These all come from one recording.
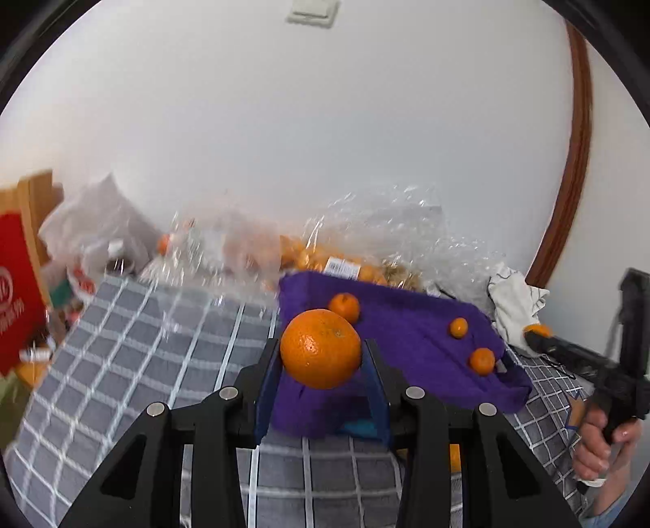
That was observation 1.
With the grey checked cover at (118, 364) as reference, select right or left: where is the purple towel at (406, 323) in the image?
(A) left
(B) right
(B) right
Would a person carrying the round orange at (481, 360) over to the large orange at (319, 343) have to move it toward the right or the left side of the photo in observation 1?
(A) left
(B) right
(A) left
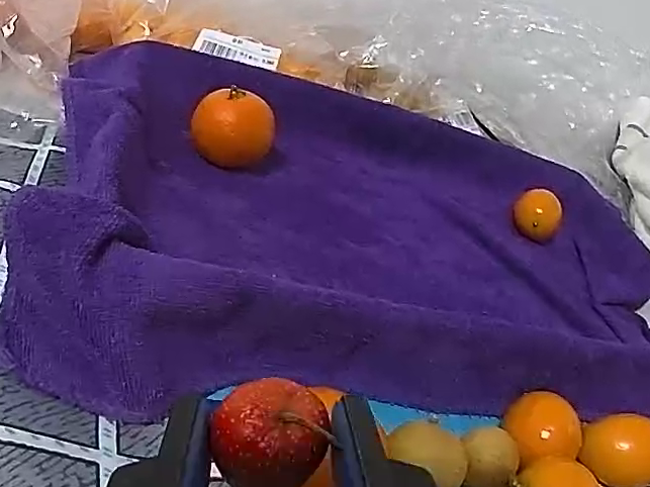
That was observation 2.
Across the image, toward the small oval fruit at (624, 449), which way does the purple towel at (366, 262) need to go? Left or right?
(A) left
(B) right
(B) right
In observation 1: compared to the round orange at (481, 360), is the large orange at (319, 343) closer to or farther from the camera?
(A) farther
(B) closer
(B) closer
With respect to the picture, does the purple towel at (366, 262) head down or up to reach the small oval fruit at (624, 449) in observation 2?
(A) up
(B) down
(B) down
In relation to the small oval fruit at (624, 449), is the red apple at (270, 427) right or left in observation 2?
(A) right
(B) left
(B) left
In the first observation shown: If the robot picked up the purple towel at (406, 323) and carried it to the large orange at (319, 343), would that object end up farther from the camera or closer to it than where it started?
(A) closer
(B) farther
(A) closer
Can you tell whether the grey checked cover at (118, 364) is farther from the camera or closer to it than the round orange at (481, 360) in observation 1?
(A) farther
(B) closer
(B) closer
